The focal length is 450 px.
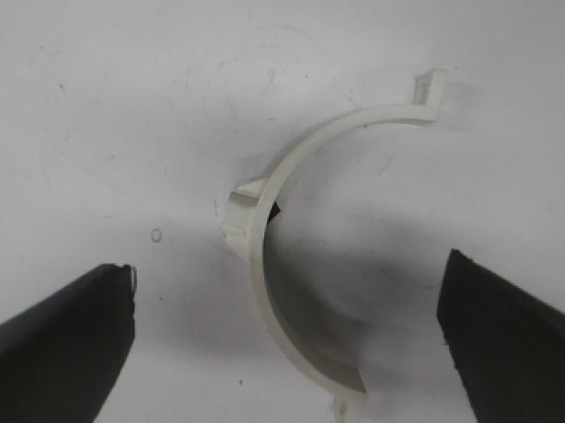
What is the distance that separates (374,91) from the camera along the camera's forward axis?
191 millimetres

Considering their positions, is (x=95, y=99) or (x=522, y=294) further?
(x=95, y=99)

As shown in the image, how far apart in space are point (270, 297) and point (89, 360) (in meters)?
0.12

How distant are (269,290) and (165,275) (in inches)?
1.77

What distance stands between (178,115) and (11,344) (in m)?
0.14

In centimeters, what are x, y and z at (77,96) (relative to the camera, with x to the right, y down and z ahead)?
(-8.6, -4.8, 18.9)

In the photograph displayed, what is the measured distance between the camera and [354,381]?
0.664ft

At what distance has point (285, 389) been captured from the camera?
0.660ft

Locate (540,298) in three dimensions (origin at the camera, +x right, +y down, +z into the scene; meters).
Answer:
(0.113, 0.038, 0.200)

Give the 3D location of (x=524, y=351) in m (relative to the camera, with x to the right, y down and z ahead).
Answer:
(0.041, 0.024, 0.077)

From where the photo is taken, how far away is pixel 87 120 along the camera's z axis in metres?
0.19

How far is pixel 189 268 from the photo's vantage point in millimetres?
196

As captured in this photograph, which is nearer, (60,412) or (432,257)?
(60,412)

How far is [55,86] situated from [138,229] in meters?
0.07

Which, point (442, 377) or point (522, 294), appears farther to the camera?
point (442, 377)

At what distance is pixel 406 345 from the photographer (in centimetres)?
20.0

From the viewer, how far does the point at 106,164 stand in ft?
0.63

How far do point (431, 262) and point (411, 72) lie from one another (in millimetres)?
83

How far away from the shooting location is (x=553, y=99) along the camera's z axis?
7.61 inches

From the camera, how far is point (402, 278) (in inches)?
7.81

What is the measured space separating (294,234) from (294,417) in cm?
8.0
